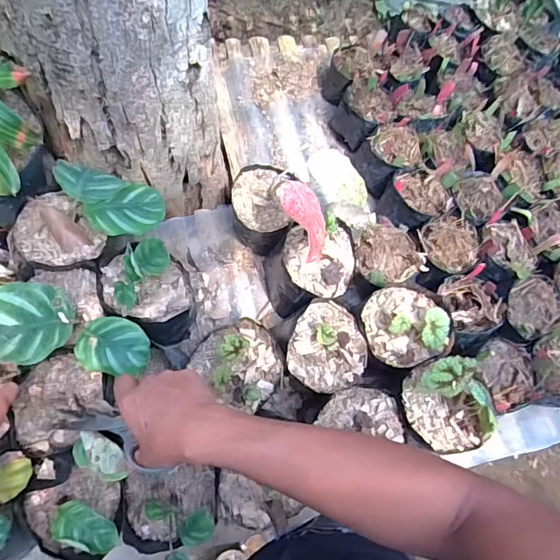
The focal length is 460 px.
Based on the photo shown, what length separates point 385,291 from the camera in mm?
691

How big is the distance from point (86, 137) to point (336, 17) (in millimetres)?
1282

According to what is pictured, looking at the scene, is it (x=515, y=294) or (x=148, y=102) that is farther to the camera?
(x=515, y=294)

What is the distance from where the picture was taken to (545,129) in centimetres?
91.0

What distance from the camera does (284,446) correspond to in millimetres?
392

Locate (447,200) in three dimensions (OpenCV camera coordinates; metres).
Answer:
(0.295, -0.139, 0.802)

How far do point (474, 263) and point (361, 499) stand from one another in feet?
1.67

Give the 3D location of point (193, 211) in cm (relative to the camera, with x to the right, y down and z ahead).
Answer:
(-16.1, -12.8, 85.1)

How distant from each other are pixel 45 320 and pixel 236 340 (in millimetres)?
239

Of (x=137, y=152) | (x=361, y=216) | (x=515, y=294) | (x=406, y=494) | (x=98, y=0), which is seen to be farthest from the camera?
(x=361, y=216)

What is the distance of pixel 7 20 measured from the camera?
0.53 meters

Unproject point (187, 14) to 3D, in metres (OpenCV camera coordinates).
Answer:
(-0.108, -0.310, 0.534)

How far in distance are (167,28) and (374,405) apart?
1.777 feet

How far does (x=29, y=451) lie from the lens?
56.3cm

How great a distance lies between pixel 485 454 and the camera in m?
0.73

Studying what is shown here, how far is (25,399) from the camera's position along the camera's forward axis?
58.9cm

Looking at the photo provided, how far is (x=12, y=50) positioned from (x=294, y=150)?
50.8 centimetres

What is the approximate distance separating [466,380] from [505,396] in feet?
0.49

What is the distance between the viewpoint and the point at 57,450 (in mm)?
573

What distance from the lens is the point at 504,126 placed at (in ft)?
3.03

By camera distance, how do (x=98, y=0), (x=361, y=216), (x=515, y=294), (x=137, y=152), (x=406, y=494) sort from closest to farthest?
(x=406, y=494) < (x=98, y=0) < (x=137, y=152) < (x=515, y=294) < (x=361, y=216)

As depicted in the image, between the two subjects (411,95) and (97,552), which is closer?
(97,552)

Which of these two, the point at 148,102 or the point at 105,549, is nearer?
the point at 105,549
